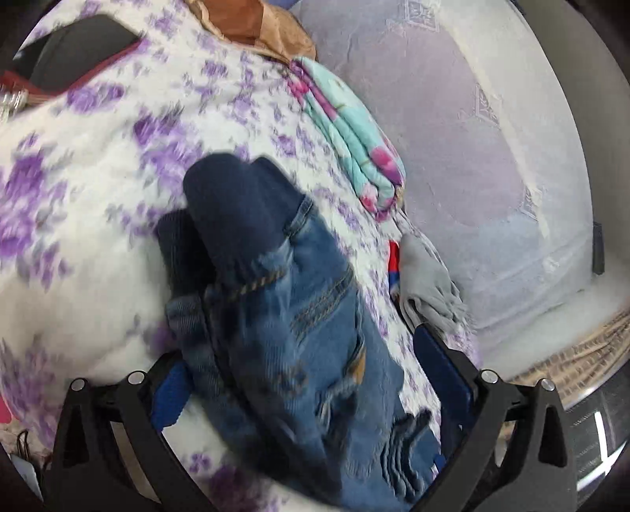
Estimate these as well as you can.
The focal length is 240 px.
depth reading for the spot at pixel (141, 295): 7.6 cm
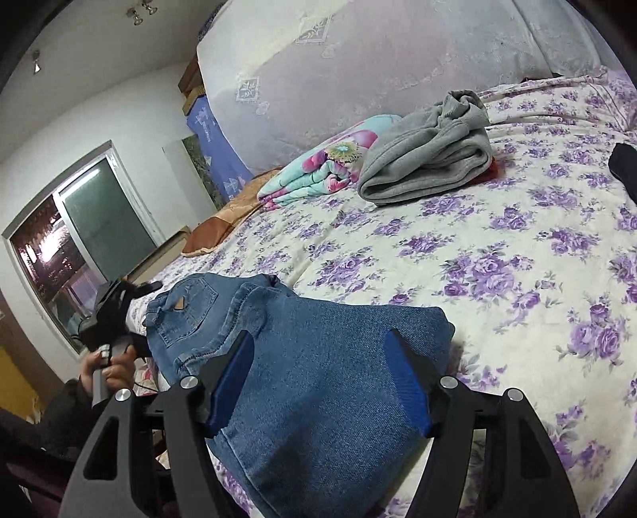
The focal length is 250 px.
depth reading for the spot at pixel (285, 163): 116.2 cm
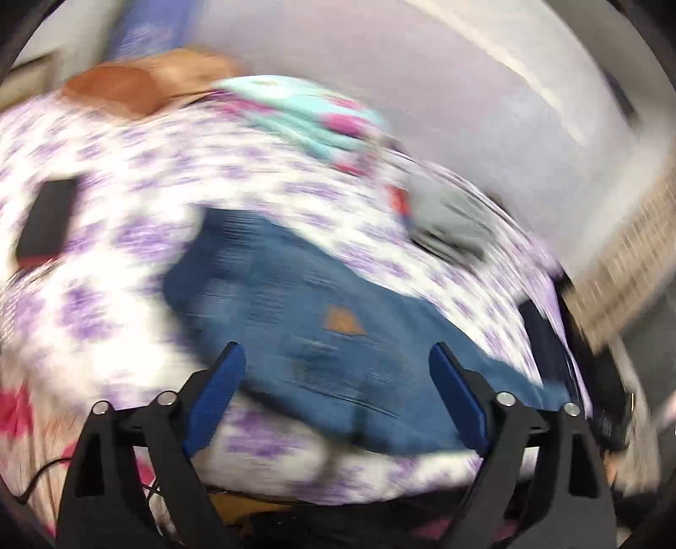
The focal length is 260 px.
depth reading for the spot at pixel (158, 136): 29.7 cm
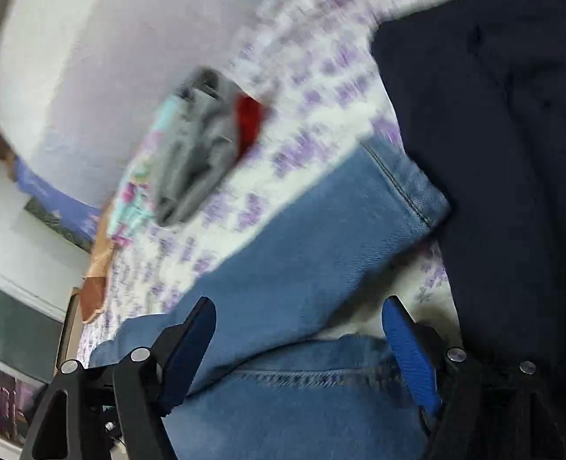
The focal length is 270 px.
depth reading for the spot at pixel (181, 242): 42.4 cm
